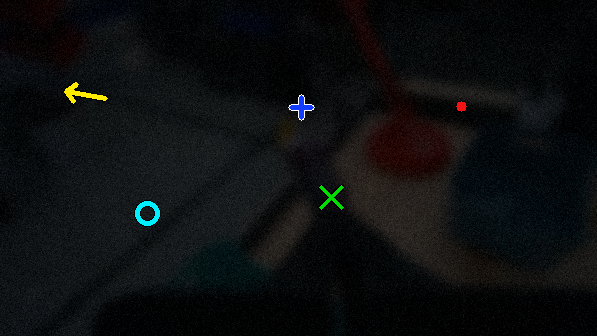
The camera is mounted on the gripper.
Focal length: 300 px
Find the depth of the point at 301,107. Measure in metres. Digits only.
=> 2.50
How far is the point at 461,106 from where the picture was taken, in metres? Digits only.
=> 0.63
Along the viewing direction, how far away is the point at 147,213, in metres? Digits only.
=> 1.69
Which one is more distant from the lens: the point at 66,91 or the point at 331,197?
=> point at 66,91
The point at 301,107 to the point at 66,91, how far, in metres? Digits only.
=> 2.73
